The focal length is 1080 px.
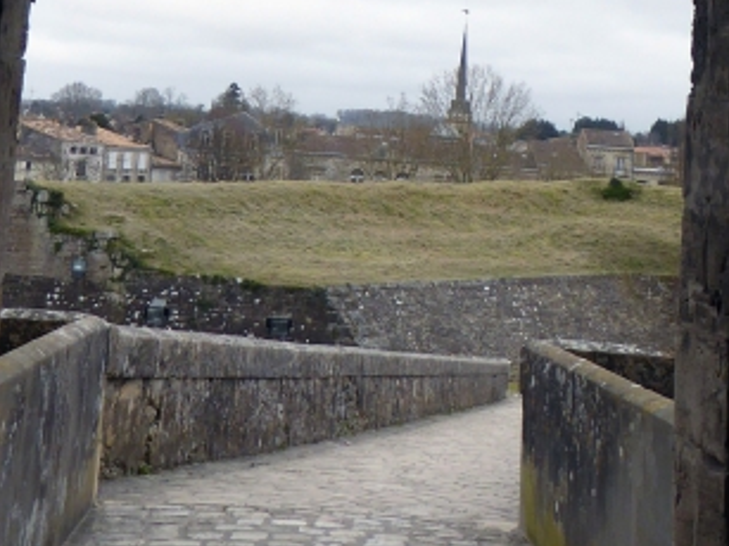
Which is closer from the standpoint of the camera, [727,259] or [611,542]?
[727,259]

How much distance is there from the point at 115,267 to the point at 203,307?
2743 mm

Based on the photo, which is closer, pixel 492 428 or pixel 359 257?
pixel 492 428

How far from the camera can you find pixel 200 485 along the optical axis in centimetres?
696

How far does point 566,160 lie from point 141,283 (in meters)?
39.3

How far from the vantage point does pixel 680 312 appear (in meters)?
3.01

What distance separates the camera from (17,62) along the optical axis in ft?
8.98

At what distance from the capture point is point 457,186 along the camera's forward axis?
39.2 m

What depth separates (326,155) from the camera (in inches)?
2771

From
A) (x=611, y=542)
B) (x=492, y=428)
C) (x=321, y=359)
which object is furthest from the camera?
(x=492, y=428)

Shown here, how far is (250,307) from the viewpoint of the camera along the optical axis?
2743cm

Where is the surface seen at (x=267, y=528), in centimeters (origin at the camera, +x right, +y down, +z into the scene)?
(-49, 128, 566)

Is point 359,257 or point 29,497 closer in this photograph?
point 29,497

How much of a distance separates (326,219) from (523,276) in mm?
7427

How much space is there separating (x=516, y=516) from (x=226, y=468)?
2.23 metres

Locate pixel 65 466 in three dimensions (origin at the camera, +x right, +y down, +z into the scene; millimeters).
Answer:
(-1329, 851, 5002)

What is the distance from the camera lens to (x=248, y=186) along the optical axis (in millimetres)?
35362

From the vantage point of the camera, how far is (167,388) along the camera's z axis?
23.8ft

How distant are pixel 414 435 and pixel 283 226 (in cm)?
2234

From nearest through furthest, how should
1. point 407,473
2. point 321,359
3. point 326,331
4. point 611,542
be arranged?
point 611,542 < point 407,473 < point 321,359 < point 326,331

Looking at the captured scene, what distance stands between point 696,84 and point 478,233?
33236 mm

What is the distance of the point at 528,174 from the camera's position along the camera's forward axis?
5604 centimetres

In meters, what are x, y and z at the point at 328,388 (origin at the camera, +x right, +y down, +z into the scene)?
(-0.33, 1.06, 10.29)
